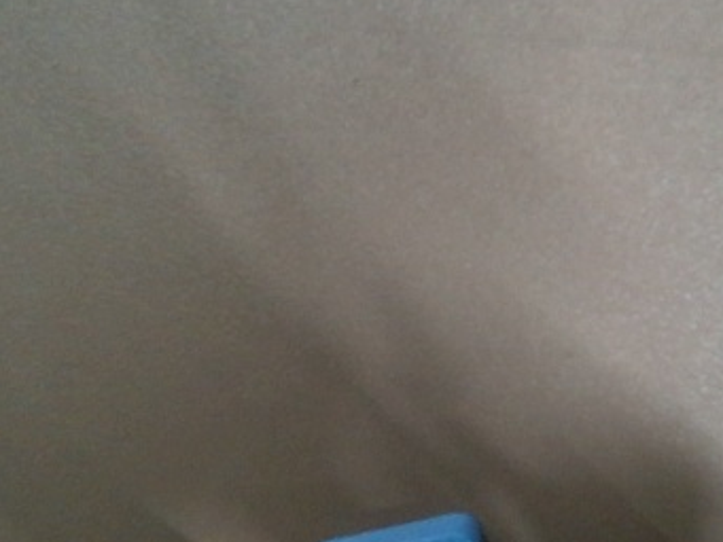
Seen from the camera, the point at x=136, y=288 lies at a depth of 14 cm.
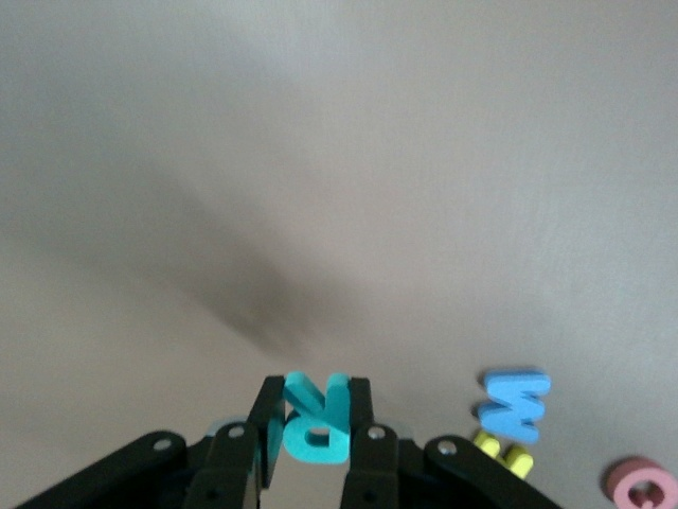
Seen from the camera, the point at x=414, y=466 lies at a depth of 11 cm.
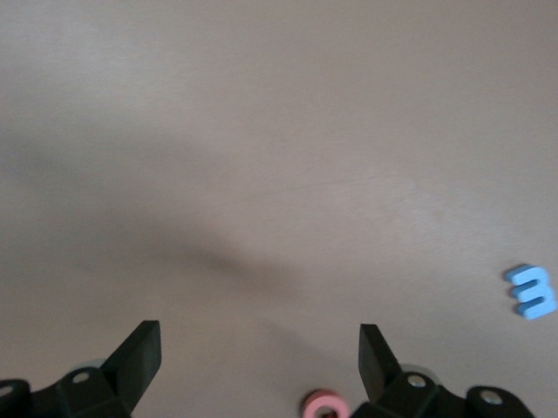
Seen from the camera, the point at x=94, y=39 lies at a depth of 22 cm.
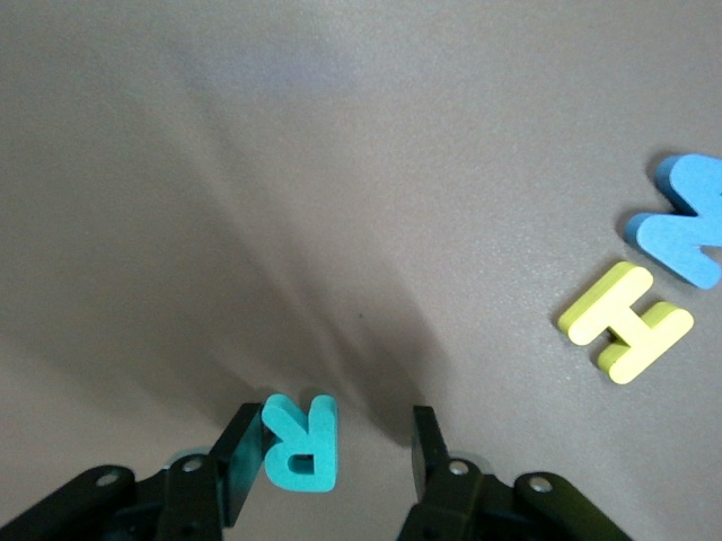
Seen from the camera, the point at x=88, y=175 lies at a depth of 14 cm.
